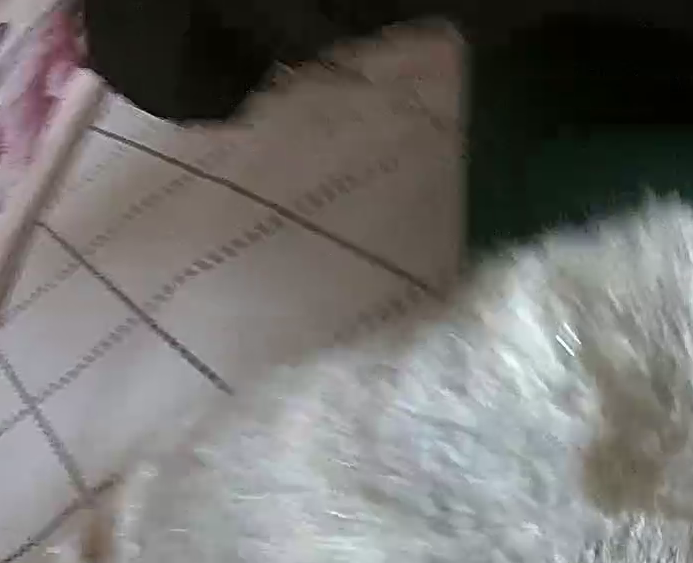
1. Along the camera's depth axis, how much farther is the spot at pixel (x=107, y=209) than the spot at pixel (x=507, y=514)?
16 centimeters
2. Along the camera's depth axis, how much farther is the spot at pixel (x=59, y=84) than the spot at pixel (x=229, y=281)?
18 centimeters
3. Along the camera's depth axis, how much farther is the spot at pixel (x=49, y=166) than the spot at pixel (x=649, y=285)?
22 centimeters
